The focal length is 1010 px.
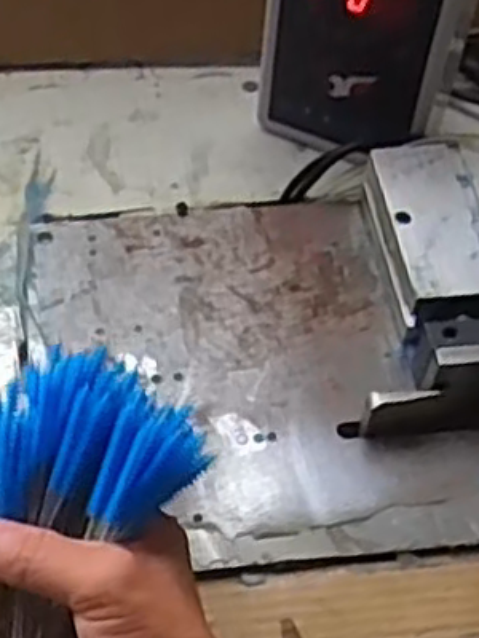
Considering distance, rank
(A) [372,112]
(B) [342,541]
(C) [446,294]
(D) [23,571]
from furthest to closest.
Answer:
1. (A) [372,112]
2. (C) [446,294]
3. (B) [342,541]
4. (D) [23,571]

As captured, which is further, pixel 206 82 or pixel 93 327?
pixel 206 82

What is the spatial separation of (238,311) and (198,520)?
0.130m

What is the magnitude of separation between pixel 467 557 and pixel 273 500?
0.095 m

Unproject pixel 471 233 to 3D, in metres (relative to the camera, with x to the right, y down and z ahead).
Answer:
(0.124, -0.045, 0.555)

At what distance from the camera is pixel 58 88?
686 millimetres

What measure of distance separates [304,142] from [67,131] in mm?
153

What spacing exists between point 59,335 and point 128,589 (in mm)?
211

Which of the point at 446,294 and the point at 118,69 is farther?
the point at 118,69

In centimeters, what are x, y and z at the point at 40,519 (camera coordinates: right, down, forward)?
(-7.8, 7.8, 38.8)

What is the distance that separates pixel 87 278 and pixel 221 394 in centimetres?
10.8

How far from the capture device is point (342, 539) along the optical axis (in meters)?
0.482

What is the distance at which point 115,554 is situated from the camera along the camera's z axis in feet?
1.206

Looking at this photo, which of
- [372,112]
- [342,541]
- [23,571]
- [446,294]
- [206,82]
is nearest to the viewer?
[23,571]

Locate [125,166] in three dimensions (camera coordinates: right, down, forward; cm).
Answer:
(-7.2, -9.6, 64.2)

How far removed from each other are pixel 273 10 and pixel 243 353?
0.667 ft

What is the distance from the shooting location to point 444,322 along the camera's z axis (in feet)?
1.709

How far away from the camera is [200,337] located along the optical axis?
1.801 feet

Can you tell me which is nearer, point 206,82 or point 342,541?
point 342,541

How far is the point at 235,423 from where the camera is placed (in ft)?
1.691

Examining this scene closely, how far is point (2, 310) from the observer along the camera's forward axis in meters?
0.566

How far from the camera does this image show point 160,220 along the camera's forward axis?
59.8cm

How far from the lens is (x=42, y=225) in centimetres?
59.3
